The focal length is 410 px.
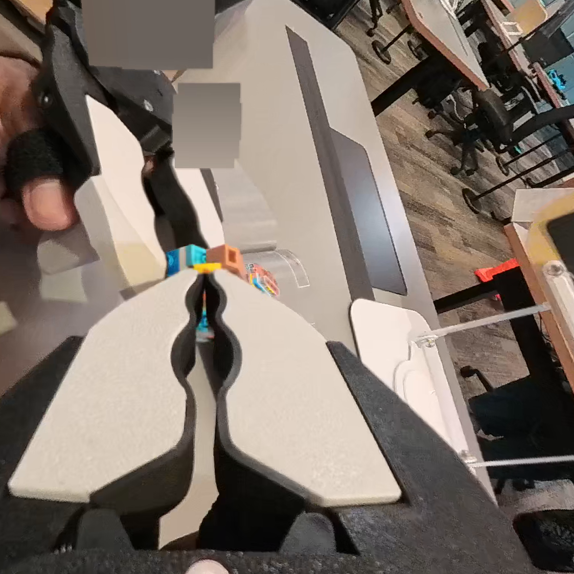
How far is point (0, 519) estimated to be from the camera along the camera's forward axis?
5.1cm

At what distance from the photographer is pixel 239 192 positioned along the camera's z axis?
0.401m

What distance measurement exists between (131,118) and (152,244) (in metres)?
0.074

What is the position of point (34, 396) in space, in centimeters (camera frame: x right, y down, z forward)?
(-4.9, 2.1, 7.0)

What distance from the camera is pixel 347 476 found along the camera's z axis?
0.228ft

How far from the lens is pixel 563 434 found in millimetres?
1573

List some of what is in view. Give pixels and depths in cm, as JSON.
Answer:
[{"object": "model", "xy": [207, 257], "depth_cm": 15.2}]

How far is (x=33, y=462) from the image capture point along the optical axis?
0.060m

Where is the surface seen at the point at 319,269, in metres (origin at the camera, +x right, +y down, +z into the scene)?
(0.026, -0.018, 0.473)

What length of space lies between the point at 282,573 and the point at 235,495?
2.3 cm

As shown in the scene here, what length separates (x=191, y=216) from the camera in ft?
0.628

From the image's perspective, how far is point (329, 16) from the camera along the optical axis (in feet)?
7.340

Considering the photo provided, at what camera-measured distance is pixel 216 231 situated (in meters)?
0.202
